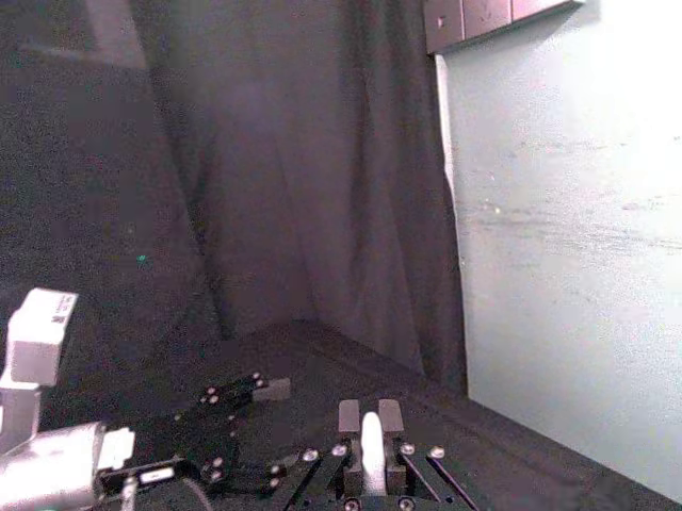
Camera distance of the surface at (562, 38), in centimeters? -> Roughly 61.8 centimeters.
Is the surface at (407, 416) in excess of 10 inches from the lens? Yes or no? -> Yes.
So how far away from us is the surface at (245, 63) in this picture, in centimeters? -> It's 72.1 centimeters away.
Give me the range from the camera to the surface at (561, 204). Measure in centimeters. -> It's roughly 68.2 centimeters from the lens.
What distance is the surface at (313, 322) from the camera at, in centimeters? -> That's 85.0 centimeters.
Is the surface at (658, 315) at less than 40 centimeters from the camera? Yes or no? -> No.
